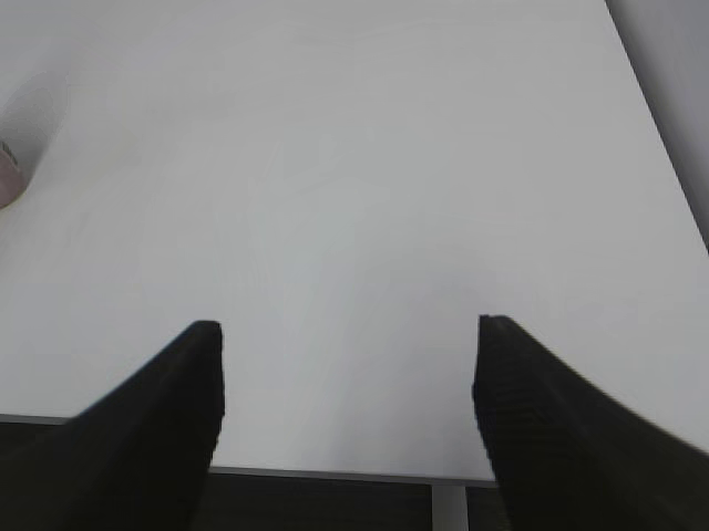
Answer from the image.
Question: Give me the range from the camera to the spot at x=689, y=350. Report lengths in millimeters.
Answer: 371 millimeters.

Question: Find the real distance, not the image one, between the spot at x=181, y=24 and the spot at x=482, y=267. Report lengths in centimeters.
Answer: 41.1 centimeters.

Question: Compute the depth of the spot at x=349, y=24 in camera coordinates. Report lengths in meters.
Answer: 0.584 meters.

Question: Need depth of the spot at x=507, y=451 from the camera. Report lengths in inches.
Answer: 4.0 inches.

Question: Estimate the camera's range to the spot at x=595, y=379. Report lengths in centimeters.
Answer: 35.9 centimeters.

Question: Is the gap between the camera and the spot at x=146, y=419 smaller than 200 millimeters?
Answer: Yep.

